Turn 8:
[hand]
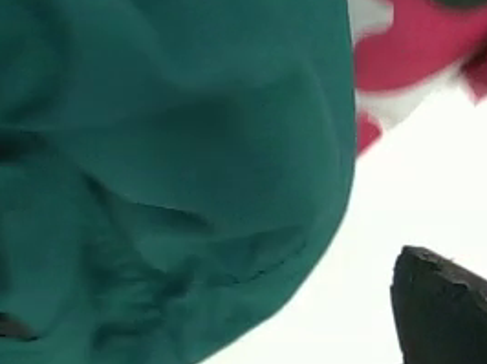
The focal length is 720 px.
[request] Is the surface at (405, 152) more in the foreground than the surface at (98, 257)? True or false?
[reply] false
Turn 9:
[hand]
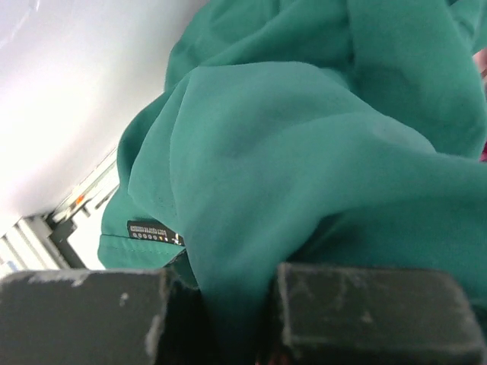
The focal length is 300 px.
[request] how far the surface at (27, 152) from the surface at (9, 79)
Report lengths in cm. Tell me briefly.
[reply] Approximately 11.0 centimetres.
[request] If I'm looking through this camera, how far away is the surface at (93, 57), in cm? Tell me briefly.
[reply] 25.5 centimetres or so.
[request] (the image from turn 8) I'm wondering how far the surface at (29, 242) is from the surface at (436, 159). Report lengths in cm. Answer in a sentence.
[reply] It comes to 16.5 centimetres.
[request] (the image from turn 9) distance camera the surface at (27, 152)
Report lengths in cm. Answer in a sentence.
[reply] It's about 30.8 centimetres away.
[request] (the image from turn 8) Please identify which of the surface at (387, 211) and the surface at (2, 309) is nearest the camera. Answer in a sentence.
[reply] The surface at (2, 309) is closest.
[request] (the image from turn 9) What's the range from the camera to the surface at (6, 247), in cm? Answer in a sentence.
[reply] Its depth is about 43.4 centimetres.
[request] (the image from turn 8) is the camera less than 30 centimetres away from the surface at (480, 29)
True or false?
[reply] true
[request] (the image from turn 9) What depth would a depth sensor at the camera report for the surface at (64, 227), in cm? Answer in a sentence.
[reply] Its depth is about 43.1 centimetres.
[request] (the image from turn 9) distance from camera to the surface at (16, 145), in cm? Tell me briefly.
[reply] 28.7 centimetres from the camera.
